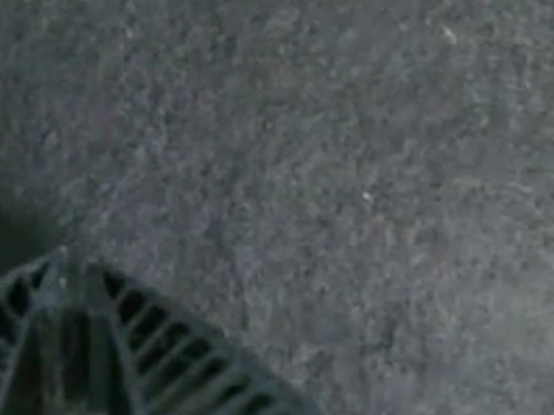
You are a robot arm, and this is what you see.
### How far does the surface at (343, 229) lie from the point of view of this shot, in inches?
5.8 in.

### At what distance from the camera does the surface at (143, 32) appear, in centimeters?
14.3 cm.

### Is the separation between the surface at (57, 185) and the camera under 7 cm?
No.

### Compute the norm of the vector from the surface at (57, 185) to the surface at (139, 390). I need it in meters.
0.046 m.

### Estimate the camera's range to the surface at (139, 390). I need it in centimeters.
10.3 cm.

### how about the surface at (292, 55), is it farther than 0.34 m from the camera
No.

